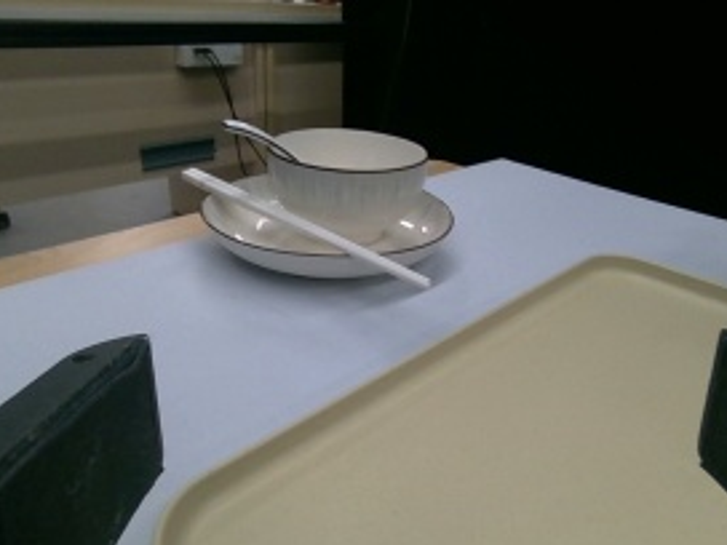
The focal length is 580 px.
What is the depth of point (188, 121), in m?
1.439
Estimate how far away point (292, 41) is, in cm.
126.3
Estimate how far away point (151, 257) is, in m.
0.402
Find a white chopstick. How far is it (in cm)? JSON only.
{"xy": [292, 220], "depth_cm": 37.2}
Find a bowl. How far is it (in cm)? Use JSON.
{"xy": [346, 183], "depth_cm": 36.3}
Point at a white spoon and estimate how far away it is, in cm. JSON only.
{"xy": [236, 126], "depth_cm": 37.6}
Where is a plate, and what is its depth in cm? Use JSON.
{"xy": [279, 257], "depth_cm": 34.7}
